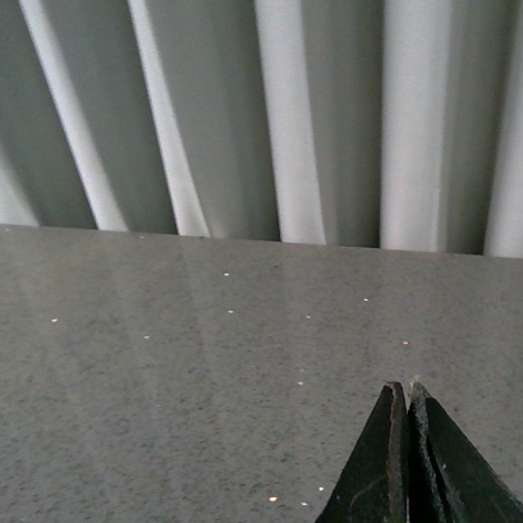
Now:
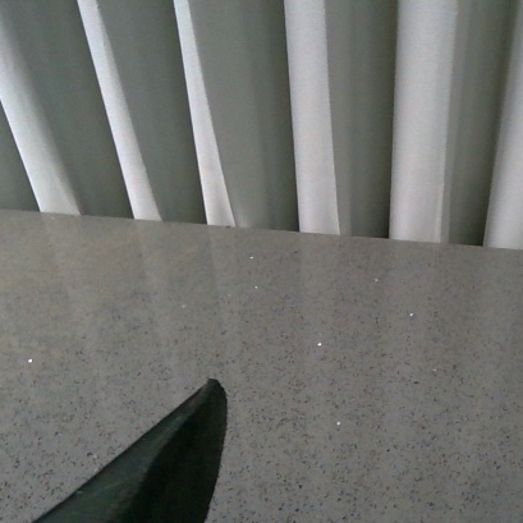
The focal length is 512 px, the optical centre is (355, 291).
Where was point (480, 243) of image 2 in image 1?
[480, 252]
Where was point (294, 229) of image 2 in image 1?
[275, 238]
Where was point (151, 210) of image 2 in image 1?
[116, 219]
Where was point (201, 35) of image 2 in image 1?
[158, 24]
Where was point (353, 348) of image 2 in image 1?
[339, 388]
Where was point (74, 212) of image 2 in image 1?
[32, 223]
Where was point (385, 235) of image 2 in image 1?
[376, 244]
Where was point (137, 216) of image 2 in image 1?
[101, 227]
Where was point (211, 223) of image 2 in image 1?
[183, 233]
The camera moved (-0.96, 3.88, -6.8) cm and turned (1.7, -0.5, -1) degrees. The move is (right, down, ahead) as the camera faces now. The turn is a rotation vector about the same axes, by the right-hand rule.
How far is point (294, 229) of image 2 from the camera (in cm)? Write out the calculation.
In image 1: (275, 238)
Lens distortion: small
Corrected for the turn = (275, 238) rotated by (-1.7, 0.5, 1) degrees = (281, 252)
Shift in y = 252 - 229 = 23 px
Pixels from centre = 252 - 291 = -39 px
Depth = (focal length * move down - pixels from centre * move ahead) / shift = (512 * 3.88 - (-39) * (-6.8)) / 23 = (1986.56 - 265.2) / 23 = 1721.36 / 23 = 74.8 cm
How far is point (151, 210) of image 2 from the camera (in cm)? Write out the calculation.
In image 1: (116, 219)
Lens distortion: small
Corrected for the turn = (116, 219) rotated by (-1.7, 0.5, 1) degrees = (123, 231)
Shift in x = 123 - 151 = -28 px
Pixels from centre = 123 - 355 = -232 px
Depth = (focal length * move right - pixels from centre * move ahead) / shift = (512 * (-0.96) - (-232) * (-6.8)) / (-28) = (-491.52 - 1577.6) / (-28) = -2069.12 / (-28) = 73.9 cm
